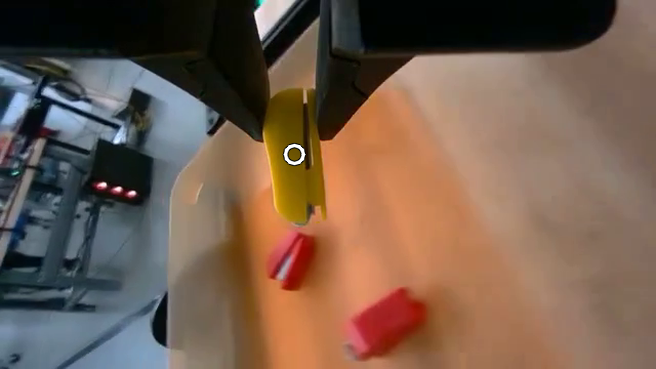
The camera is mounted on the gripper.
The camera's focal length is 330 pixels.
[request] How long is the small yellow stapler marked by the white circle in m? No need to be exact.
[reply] 0.04
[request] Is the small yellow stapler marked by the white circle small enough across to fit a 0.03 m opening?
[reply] yes
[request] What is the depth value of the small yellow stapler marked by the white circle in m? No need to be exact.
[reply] 0.09
